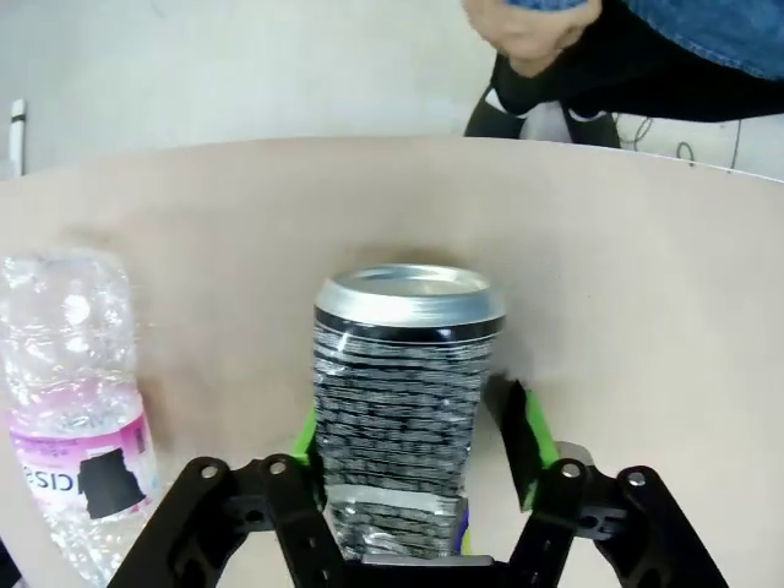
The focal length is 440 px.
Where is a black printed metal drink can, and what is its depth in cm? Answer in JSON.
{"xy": [407, 333], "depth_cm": 10.0}
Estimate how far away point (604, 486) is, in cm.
9.5
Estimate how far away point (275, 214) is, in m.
0.14
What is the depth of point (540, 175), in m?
0.14
